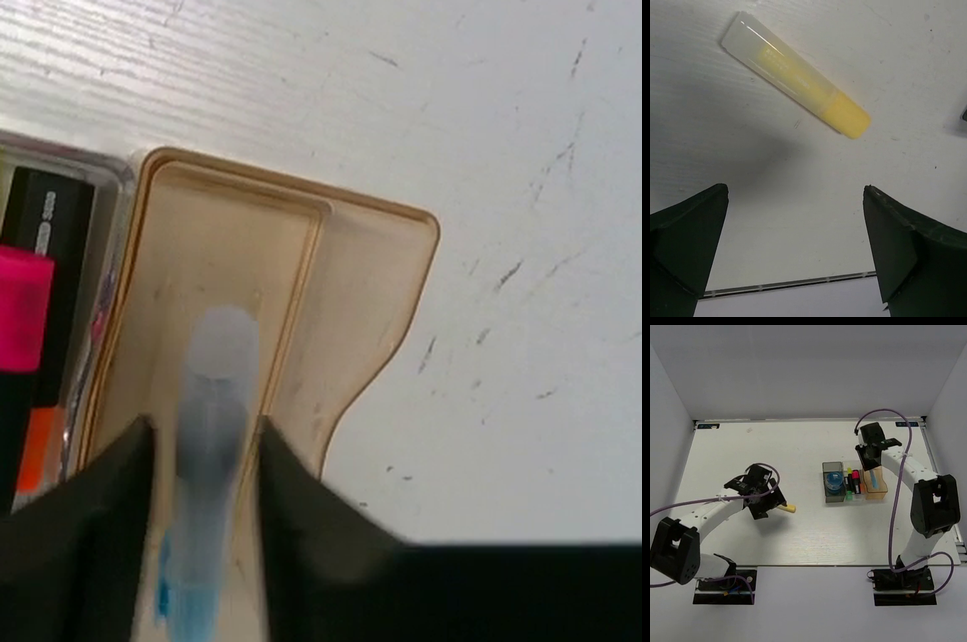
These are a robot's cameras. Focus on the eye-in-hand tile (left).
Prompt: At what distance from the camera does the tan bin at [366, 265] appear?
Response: 24.1 cm.

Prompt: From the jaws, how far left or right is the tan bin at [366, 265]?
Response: Right by 5.5 cm.

